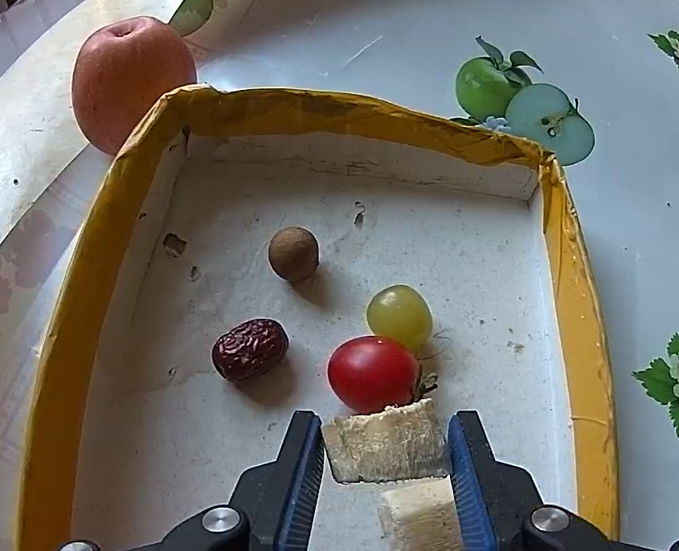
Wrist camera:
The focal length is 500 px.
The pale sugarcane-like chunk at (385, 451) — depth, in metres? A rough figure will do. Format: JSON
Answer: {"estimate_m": 0.10}
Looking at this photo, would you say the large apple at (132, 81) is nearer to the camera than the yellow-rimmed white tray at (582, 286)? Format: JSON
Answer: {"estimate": false}
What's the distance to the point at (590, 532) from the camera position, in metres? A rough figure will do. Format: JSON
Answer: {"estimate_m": 0.07}
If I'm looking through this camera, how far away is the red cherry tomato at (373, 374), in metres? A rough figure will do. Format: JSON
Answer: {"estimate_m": 0.17}
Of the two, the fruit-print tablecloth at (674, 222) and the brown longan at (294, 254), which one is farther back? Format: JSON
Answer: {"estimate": "fruit-print tablecloth"}
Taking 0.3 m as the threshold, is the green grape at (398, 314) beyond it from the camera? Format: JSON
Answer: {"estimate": false}
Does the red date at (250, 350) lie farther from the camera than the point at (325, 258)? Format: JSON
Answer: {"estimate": false}
